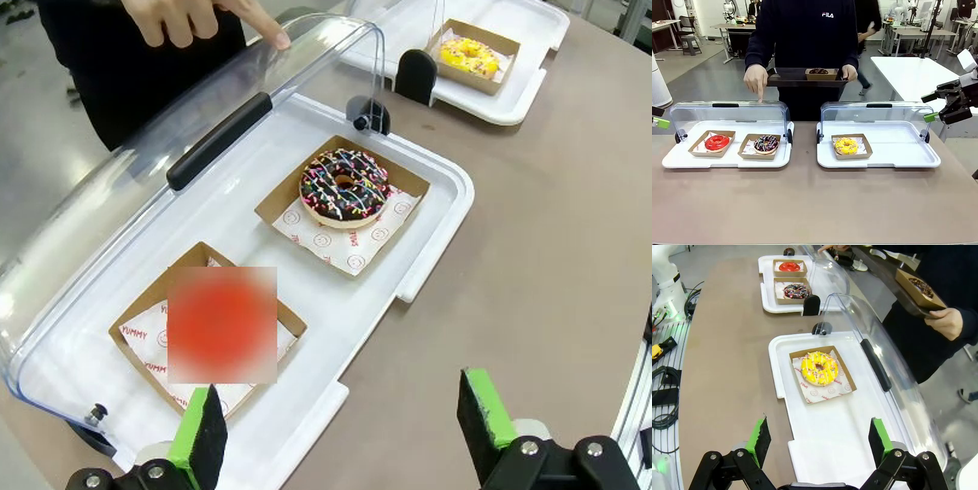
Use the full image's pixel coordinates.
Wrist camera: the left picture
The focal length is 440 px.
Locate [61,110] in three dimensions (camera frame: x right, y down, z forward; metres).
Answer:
(-1.424, -0.728, 1.971)

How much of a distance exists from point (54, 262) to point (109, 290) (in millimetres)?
195

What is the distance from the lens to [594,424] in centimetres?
34.9

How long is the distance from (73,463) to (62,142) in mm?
1956

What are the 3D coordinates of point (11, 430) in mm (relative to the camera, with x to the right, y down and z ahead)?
(-335, 194, 347)

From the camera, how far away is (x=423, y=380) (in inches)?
15.03

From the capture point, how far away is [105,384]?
36.5 centimetres

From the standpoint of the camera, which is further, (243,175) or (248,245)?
(243,175)

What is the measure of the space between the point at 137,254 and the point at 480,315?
0.368 metres

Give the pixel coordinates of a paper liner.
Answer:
(148, 341)

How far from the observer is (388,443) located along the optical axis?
353 mm

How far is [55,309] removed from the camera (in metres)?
0.233

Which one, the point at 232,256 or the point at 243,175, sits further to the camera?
the point at 243,175

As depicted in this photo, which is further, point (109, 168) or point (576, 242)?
point (576, 242)

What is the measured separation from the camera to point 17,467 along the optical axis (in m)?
0.329

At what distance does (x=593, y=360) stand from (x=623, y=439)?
21.7 centimetres

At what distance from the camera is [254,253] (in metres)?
0.448

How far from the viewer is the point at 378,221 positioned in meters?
0.466
